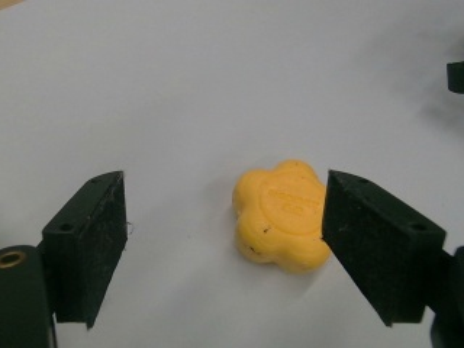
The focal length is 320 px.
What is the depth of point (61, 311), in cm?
7.1
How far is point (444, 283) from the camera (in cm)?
6.5
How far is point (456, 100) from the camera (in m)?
0.258
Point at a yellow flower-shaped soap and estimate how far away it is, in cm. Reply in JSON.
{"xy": [277, 197], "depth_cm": 17.1}
